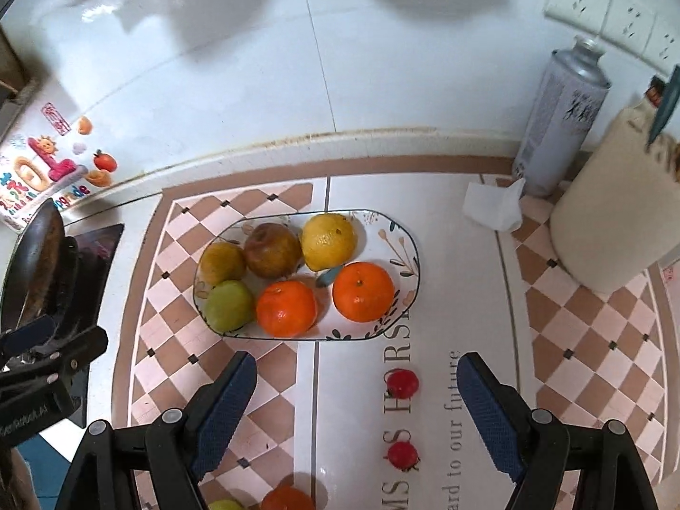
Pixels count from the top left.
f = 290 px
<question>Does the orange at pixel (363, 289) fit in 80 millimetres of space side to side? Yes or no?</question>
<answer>Yes</answer>
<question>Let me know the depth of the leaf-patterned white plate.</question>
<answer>Roughly 345 millimetres</answer>
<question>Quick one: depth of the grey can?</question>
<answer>Roughly 319 millimetres</answer>
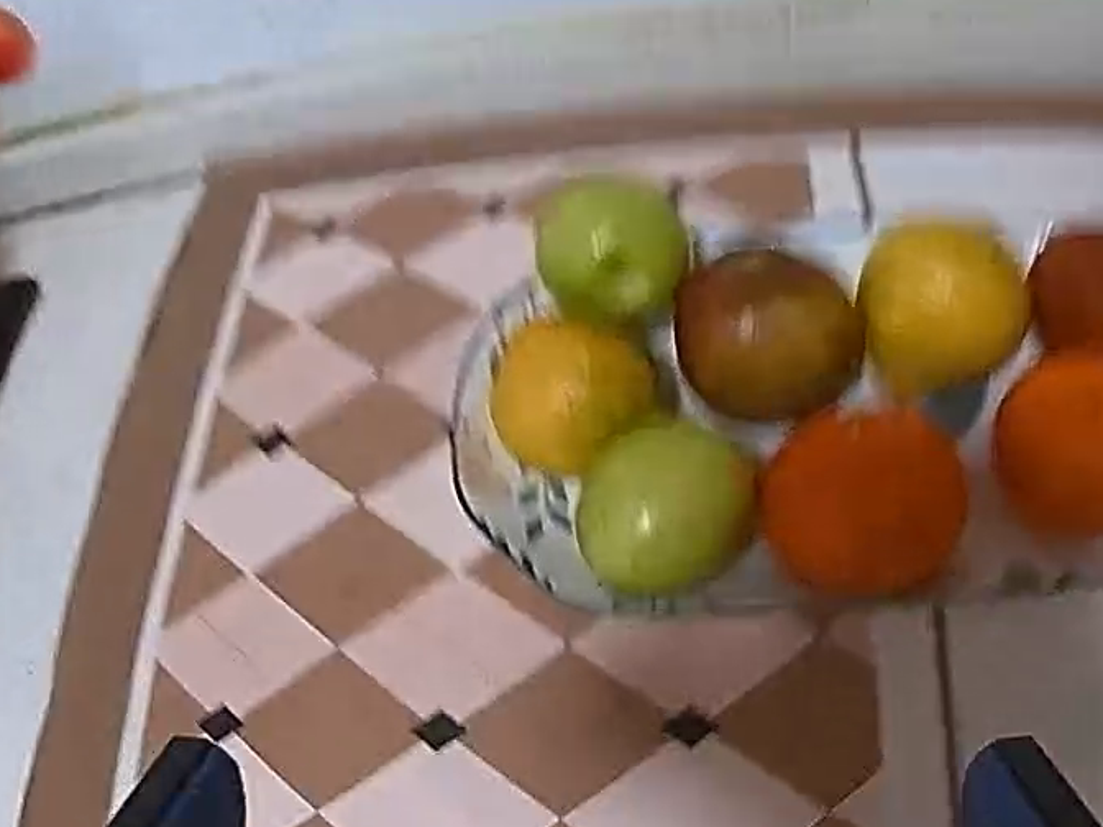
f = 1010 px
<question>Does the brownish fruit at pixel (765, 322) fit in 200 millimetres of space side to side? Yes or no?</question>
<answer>Yes</answer>
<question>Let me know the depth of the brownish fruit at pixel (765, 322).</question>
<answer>Roughly 318 millimetres</answer>
